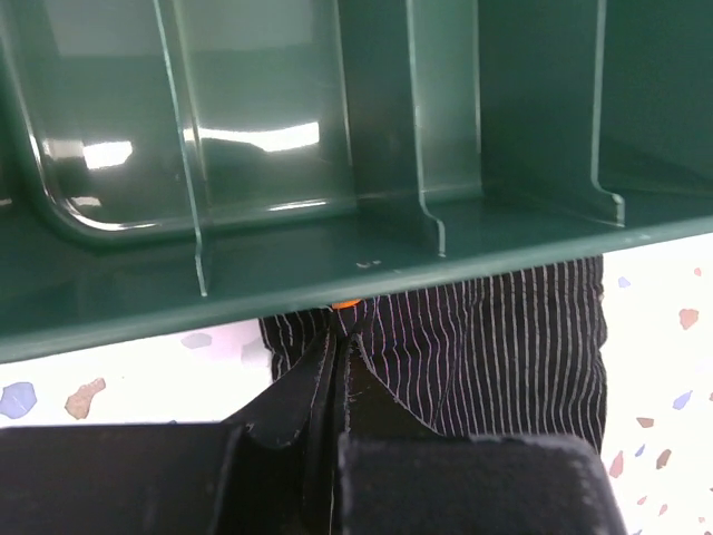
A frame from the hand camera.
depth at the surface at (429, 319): 8 inches
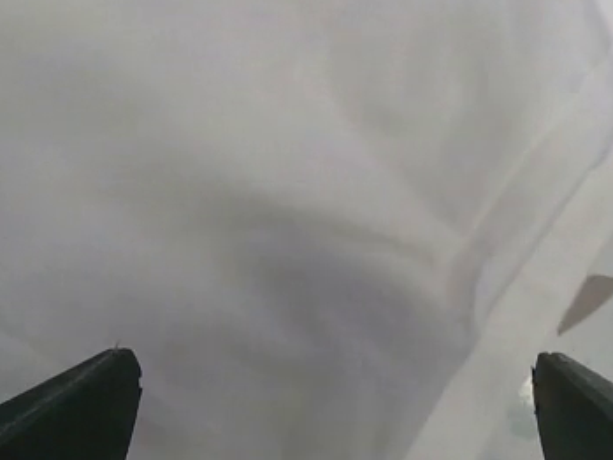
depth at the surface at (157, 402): 7 inches
